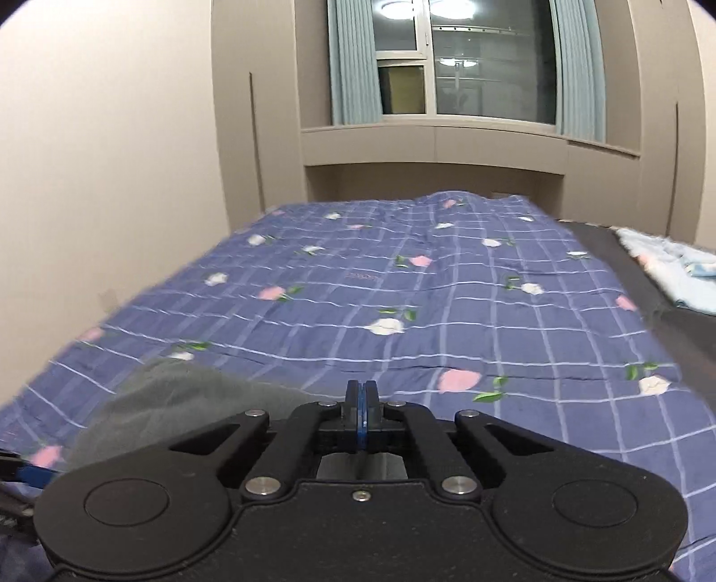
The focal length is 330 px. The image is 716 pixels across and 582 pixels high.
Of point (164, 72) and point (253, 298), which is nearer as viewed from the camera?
point (253, 298)

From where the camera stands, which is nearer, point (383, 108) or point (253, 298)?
point (253, 298)

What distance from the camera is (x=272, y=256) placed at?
0.713 meters

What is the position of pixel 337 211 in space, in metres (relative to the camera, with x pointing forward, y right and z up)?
(1.069, -0.079, 0.320)

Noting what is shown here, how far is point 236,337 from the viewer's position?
0.438 m

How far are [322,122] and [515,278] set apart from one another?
1727 millimetres

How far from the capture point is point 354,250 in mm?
719

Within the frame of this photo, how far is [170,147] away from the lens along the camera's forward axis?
1.332m

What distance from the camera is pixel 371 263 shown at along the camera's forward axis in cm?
65.8

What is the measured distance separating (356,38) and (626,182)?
1.756 m

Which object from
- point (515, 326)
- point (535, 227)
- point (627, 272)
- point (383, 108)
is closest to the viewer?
point (515, 326)

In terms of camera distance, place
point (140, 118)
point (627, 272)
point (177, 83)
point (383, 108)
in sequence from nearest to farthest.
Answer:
1. point (627, 272)
2. point (140, 118)
3. point (177, 83)
4. point (383, 108)

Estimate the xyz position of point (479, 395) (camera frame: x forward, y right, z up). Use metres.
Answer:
(0.301, 0.112, -0.083)

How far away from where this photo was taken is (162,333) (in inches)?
17.77

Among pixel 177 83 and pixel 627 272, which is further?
pixel 177 83

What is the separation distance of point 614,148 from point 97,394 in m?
2.063

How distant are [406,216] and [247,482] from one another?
38.24 inches

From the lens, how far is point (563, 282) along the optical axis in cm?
51.0

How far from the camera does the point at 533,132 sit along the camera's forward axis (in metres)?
1.293

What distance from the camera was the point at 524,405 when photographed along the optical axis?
282 millimetres

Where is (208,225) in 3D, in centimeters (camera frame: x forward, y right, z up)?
(173.0, -87.1, 47.4)

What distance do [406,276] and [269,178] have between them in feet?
4.678

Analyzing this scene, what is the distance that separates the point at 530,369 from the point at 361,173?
1.662 meters
